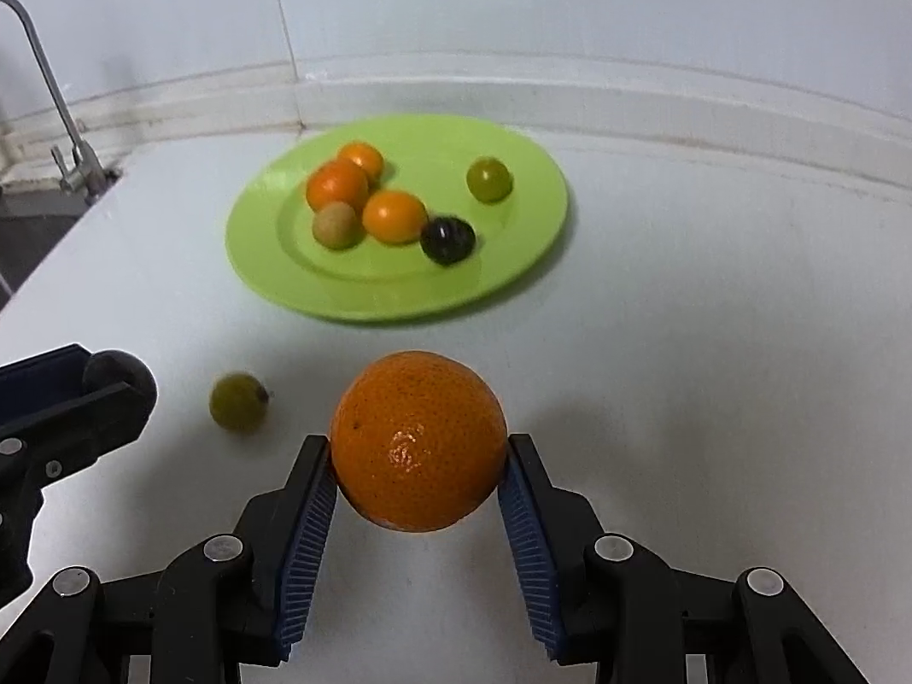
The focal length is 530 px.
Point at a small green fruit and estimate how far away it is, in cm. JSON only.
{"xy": [238, 399], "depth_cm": 22.7}
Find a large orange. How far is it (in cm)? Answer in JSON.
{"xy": [419, 441], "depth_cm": 9.8}
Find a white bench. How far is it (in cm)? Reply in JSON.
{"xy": [707, 335], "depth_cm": 24.9}
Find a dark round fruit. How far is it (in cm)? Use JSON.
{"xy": [121, 374], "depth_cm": 14.2}
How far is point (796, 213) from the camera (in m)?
0.31
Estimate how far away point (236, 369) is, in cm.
26.9
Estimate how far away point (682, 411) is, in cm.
22.0
